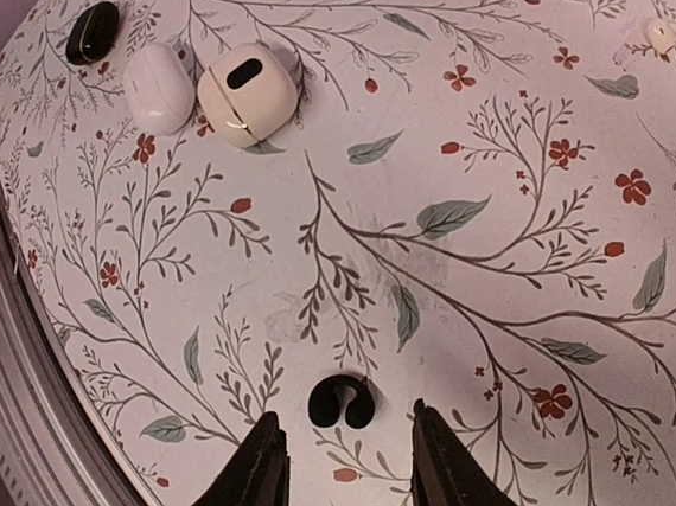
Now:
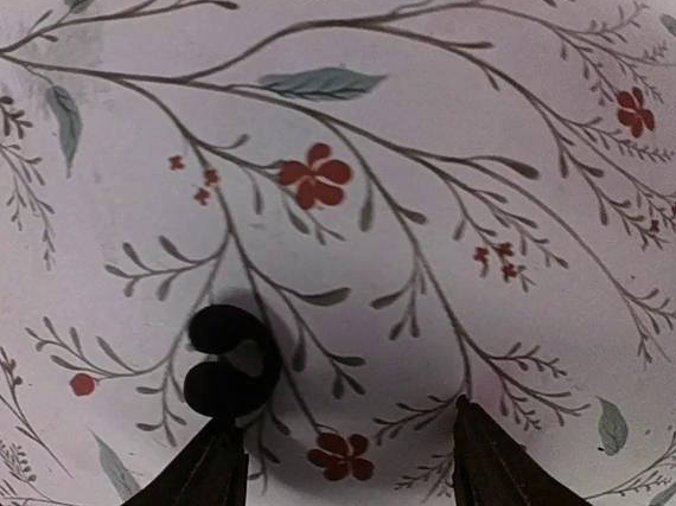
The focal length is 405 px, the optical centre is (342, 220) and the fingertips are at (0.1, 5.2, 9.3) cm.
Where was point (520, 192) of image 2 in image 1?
[648, 430]
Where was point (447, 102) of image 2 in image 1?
[630, 376]
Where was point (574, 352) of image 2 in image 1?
out of view
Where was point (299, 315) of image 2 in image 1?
[515, 470]
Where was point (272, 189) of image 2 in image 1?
[529, 402]
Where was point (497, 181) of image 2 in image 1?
[639, 423]
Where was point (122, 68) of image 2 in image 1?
[459, 298]
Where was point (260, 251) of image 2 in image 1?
[509, 433]
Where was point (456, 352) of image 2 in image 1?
out of view
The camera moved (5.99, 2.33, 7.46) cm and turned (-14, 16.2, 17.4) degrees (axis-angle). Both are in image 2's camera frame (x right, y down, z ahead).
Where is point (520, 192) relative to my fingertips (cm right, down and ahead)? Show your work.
Match in image 1: (648, 430)
Lens distortion: too large to triangulate
Depth by eye ≈ 9.0 cm
Right of the camera ≈ 4.2 cm
Down from the camera ≈ -0.7 cm
Offset = (right, down, depth) - fingertips = (4.2, -0.7, 9.0) - (0.1, 5.2, 9.3) = (4.1, -5.9, -0.3) cm
Between the fingers? no
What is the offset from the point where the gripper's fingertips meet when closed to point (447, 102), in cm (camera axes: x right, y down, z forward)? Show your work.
Match in image 1: (630, 376)
Lens distortion: too large to triangulate
Depth by eye ≈ 8.9 cm
Right of the camera = (x - centre x) · depth / focal length = (447 - 342) · 8.9 / 405 = 2.3 cm
Down from the camera = (y - centre y) · depth / focal length = (102 - 220) · 8.9 / 405 = -2.6 cm
Offset = (right, down, depth) - fingertips = (2.3, -2.6, 8.9) - (0.1, 5.2, 9.3) = (2.2, -7.8, -0.4) cm
Between the fingers? no
